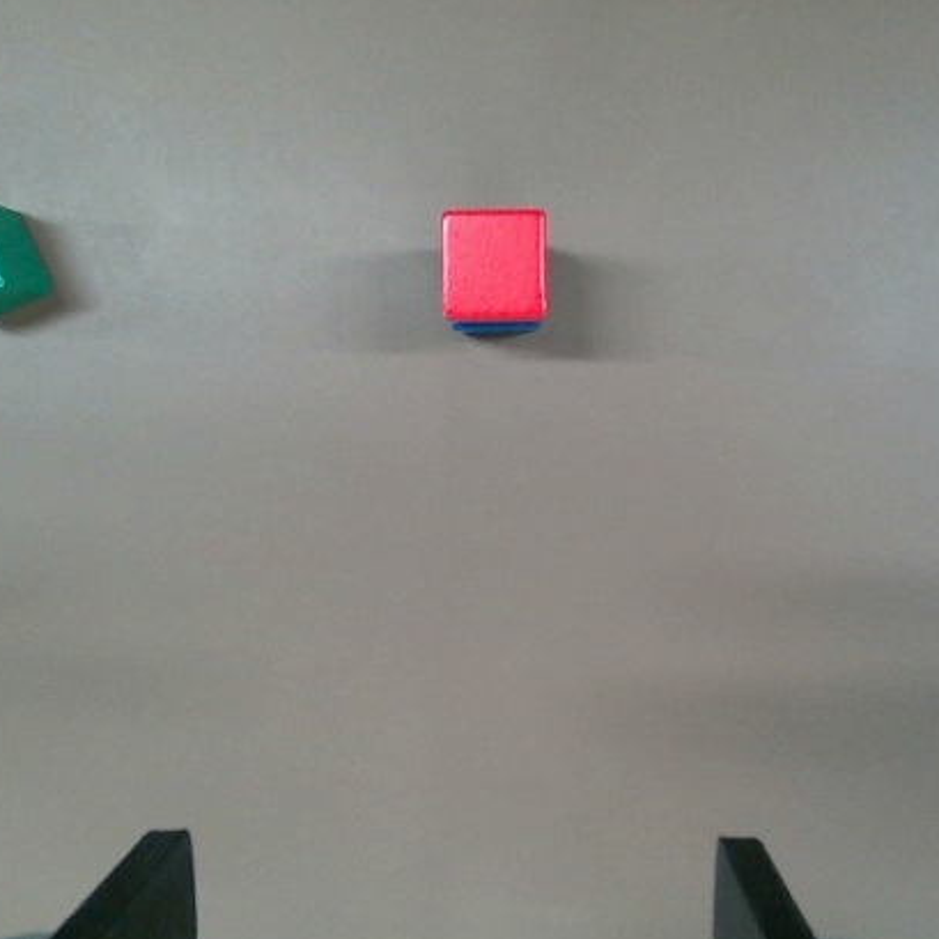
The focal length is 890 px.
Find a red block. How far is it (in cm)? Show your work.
Pixel: (492, 262)
Opposite edges: (441, 273), (547, 273)
Span in pixels = 547 - 441 = 106 px
Real span: about 5.0 cm
Distance = focal length * real span / span in pixels = 890 * 5.0 / 106 = 42.0 cm
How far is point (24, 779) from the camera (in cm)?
57.3
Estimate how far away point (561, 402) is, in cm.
52.2
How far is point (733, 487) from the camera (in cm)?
52.9
